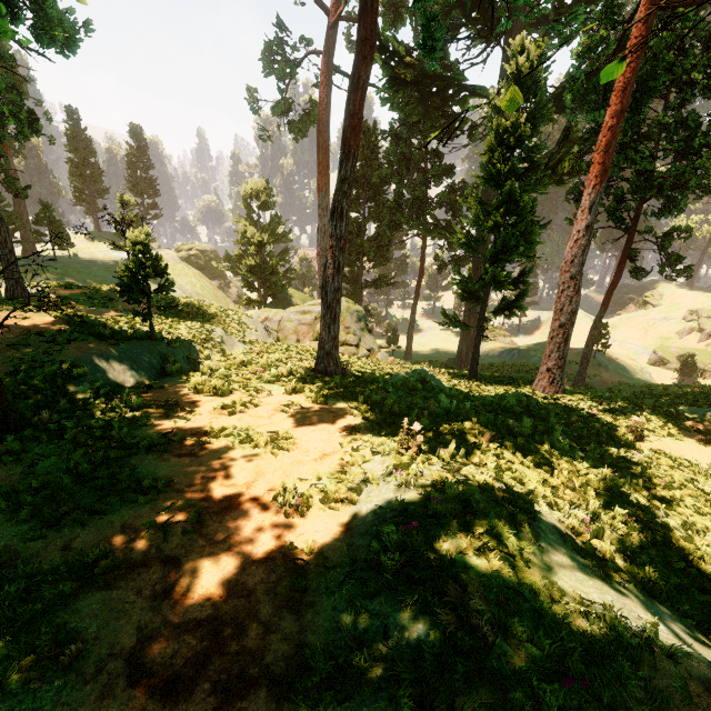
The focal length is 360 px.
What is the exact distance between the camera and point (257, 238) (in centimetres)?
3111

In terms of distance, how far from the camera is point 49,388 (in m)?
8.73

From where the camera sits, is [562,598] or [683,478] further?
[683,478]

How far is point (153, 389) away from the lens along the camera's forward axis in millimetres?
10148

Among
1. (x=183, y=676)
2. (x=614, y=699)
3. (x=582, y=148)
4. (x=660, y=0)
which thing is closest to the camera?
(x=614, y=699)

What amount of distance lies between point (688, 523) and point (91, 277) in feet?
156

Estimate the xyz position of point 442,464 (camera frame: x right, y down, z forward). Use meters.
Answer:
(1.55, 1.94, 6.32)

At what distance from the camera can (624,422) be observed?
1362 centimetres

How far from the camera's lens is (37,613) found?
376 cm

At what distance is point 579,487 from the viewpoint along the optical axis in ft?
22.7

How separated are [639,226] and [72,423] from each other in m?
87.1

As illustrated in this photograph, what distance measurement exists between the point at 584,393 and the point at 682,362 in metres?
33.8

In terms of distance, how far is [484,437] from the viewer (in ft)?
25.4

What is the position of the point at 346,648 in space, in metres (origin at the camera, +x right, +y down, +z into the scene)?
(-0.09, 2.83, 3.44)

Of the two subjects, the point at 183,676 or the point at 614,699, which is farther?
the point at 183,676

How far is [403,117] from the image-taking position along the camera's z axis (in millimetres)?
32031

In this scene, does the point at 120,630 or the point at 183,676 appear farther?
the point at 120,630

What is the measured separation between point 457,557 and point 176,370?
35.0 ft

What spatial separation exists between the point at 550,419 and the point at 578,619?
24.9 feet

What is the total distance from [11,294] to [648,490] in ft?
85.1

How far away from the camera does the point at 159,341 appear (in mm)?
12422

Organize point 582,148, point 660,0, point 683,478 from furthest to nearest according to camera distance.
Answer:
point 582,148 > point 660,0 > point 683,478

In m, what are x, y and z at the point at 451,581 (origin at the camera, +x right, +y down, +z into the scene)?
(0.96, 2.26, 3.55)
